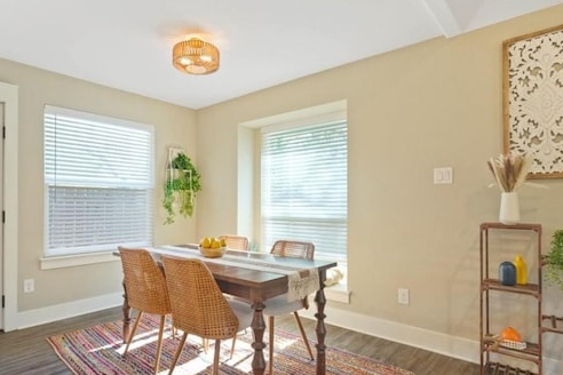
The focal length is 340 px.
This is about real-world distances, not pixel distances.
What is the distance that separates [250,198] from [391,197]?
6.14ft

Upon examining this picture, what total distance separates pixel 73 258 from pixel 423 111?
3.51 metres

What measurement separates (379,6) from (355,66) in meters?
0.87

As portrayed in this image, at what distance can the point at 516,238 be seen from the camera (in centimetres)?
243

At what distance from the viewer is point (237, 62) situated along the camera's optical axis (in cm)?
317

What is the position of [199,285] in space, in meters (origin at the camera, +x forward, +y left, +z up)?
(1.86, 0.46, -0.54)

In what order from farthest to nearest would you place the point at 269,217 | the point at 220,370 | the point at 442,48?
the point at 269,217 > the point at 442,48 > the point at 220,370

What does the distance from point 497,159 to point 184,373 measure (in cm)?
253

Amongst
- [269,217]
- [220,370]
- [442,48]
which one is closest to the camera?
[220,370]

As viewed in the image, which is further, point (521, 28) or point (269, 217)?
point (269, 217)

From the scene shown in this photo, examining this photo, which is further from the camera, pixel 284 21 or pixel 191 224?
pixel 191 224

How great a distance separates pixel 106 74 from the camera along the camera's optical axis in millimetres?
3376

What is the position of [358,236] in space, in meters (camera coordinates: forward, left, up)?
(3.17, -0.69, -0.45)

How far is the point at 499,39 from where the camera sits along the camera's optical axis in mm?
2550

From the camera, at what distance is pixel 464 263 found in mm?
2610

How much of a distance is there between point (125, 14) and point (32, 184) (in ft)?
6.21

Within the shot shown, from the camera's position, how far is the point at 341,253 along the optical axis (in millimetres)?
3581

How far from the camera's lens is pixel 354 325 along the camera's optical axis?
3.12m

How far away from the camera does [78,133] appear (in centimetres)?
346

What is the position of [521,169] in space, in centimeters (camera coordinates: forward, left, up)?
(223, -146, 10)

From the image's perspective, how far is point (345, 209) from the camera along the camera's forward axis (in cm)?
357

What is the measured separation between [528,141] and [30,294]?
4.23m

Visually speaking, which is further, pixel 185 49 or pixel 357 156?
pixel 357 156
